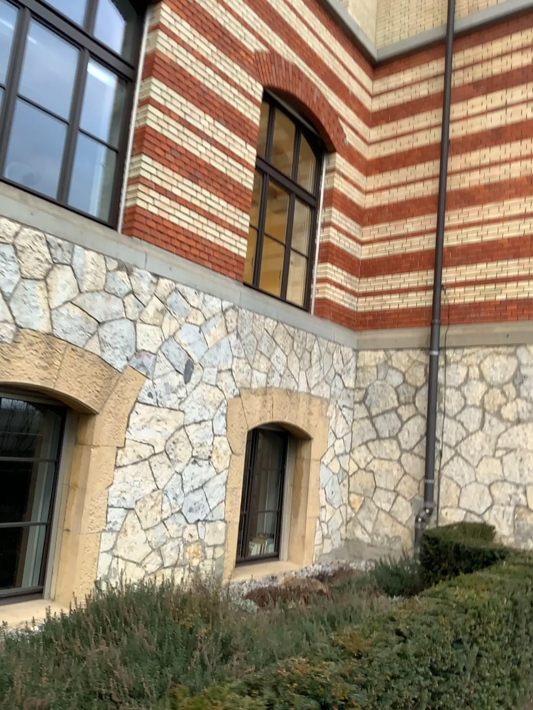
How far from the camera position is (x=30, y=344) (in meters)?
4.32

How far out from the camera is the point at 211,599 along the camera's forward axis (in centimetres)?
345

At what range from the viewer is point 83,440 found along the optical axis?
16.1 feet

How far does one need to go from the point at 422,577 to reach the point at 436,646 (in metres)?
2.66

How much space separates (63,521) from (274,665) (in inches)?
135

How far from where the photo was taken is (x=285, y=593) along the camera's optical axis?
445 cm

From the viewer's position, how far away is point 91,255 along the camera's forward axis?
189 inches

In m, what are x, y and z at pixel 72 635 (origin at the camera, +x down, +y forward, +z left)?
(1.50, 3.06, 1.00)

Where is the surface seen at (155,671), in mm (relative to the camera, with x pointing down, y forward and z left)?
(1468, 2660, 498)

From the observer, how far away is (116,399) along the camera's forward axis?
16.1ft

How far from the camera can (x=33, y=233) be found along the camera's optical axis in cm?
433

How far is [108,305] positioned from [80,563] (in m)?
2.11

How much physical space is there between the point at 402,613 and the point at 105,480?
3.07 metres

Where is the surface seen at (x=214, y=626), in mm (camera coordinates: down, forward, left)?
(1501, 3152, 277)

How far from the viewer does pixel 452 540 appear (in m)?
4.75

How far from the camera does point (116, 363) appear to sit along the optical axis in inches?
196
